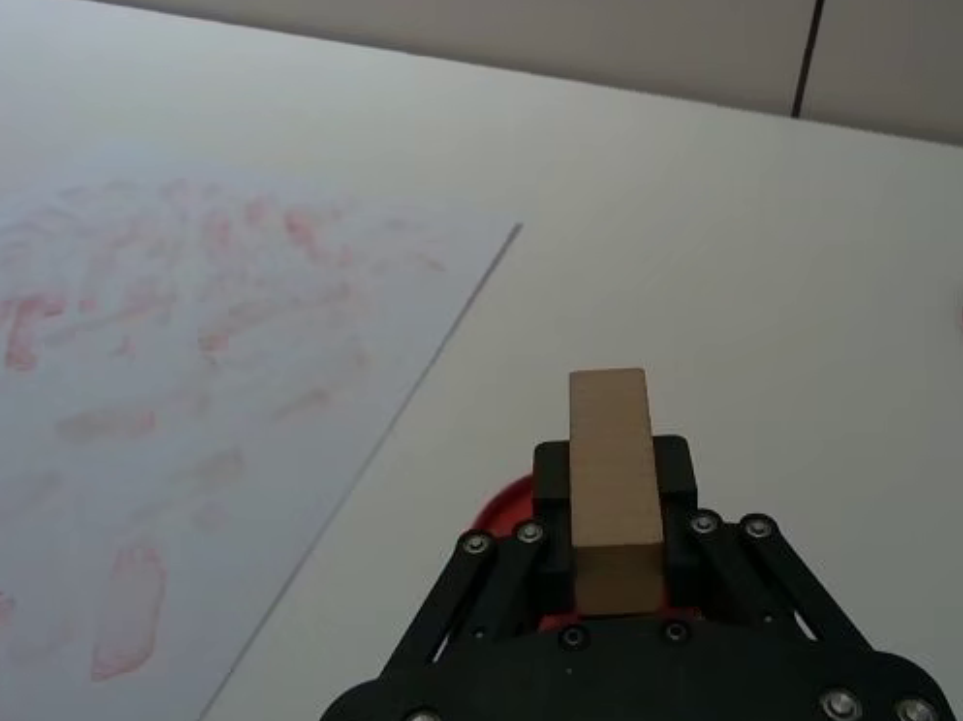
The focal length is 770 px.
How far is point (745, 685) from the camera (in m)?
0.10
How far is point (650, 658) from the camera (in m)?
0.10
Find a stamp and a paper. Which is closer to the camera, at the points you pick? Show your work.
Stamp: at (617, 477), depth ≈ 15.1 cm
Paper: at (186, 365), depth ≈ 25.4 cm
Comparison: 15.1 < 25.4
Answer: stamp
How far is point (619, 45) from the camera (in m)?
0.44
